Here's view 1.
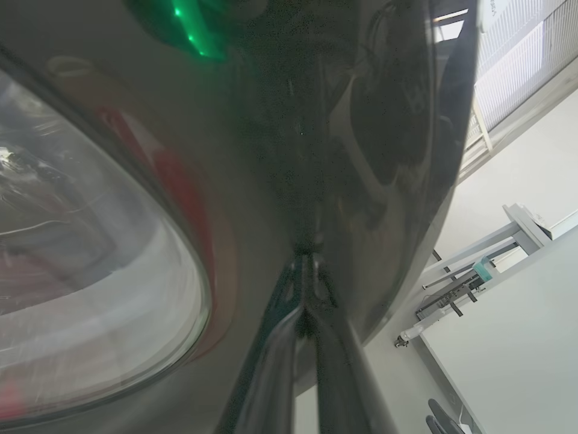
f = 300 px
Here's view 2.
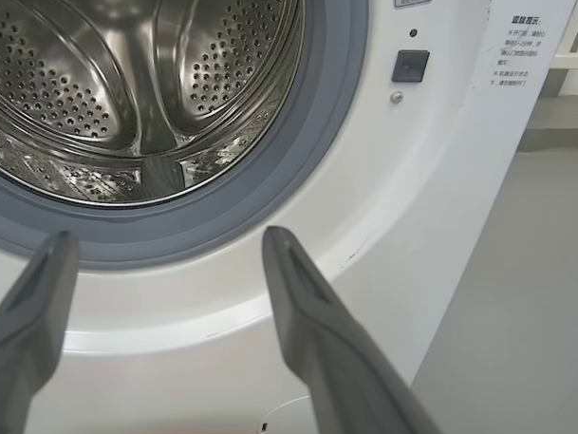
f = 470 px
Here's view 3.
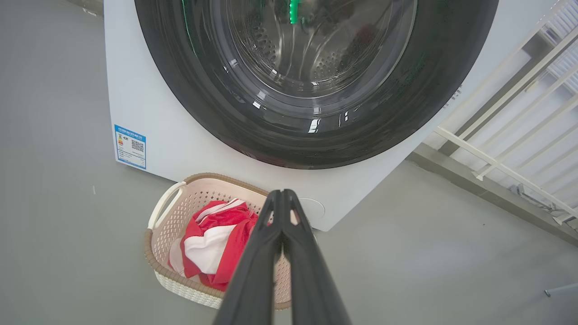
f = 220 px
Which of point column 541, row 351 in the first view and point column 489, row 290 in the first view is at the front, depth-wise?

Point column 541, row 351 in the first view

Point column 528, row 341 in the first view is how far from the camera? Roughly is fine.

99 centimetres

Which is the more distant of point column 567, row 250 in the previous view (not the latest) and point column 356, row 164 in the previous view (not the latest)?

Point column 567, row 250 in the previous view (not the latest)

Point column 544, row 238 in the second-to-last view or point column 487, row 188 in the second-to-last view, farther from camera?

Point column 544, row 238 in the second-to-last view

